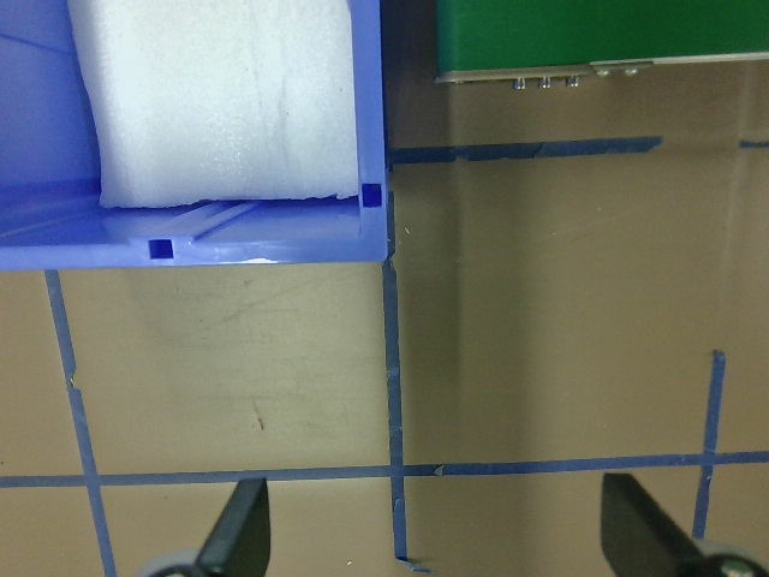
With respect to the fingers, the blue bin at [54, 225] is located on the left.
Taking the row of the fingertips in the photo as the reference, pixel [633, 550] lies below it.
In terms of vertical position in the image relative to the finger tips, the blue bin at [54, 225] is further up.
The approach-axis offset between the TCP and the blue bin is 15 centimetres.
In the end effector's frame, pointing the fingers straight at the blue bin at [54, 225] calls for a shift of 20 centimetres to the left and 8 centimetres up.
